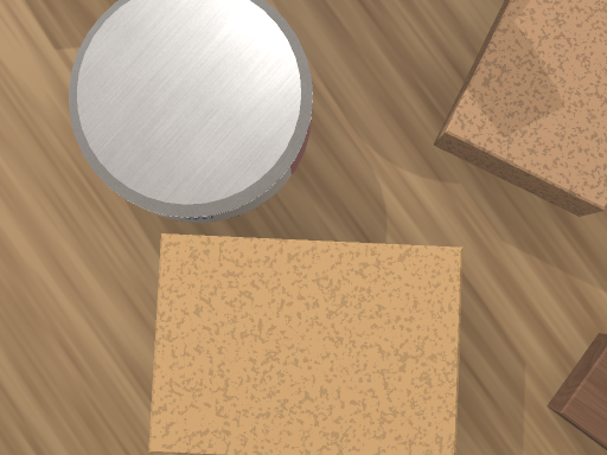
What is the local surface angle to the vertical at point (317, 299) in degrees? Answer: 90 degrees
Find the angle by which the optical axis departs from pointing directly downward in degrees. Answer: 4 degrees
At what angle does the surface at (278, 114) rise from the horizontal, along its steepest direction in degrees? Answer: 0 degrees
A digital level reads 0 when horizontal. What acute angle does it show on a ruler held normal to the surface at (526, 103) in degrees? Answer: 90 degrees
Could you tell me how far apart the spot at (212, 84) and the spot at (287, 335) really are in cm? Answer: 9.0cm
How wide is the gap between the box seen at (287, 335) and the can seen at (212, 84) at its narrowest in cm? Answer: 0.6cm
